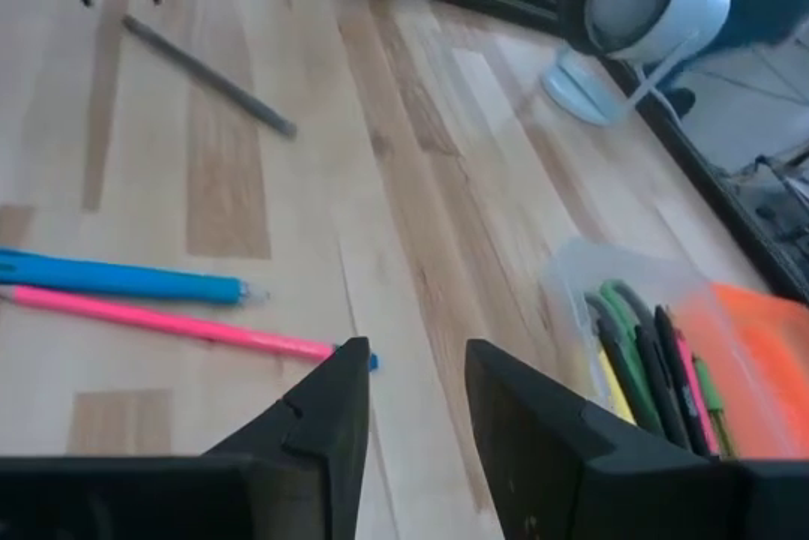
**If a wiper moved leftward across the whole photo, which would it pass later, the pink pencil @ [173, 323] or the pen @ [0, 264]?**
the pen

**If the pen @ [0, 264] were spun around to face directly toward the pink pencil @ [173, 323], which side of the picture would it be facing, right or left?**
right

